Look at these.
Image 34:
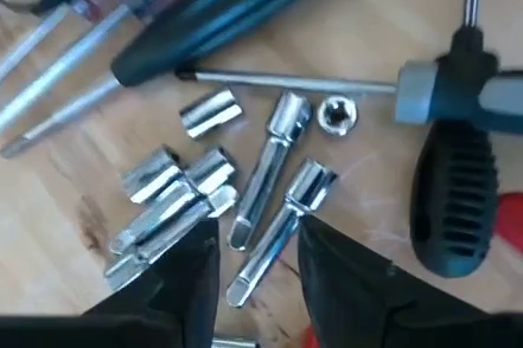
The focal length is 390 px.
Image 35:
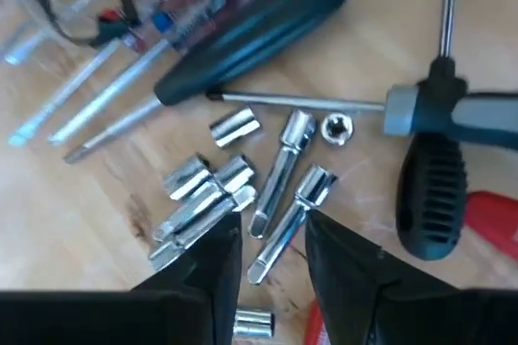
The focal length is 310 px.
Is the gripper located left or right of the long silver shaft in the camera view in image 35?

right

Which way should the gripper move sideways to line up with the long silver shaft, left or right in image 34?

left

